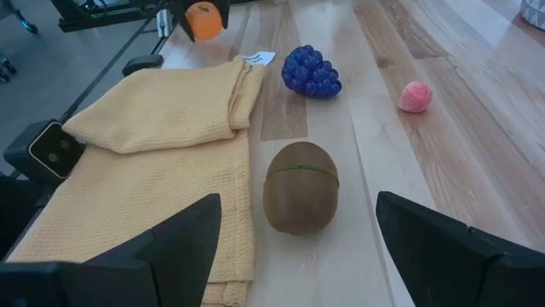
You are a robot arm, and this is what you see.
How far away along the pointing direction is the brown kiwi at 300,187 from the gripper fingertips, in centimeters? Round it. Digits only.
6
